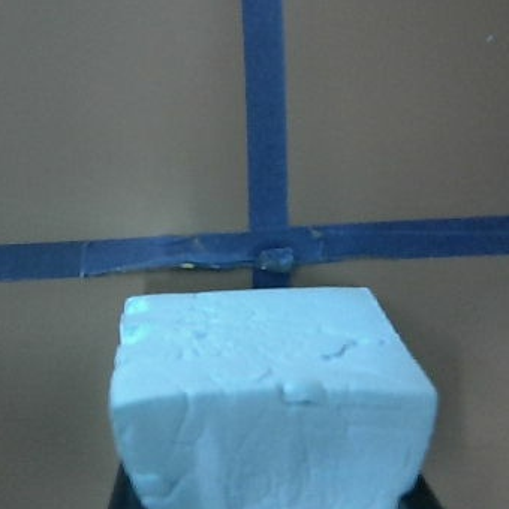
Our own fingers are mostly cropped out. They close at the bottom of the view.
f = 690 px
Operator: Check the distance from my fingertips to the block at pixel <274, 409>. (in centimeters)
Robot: The block at pixel <274, 409> lies roughly 4.8 cm from the fingertips.
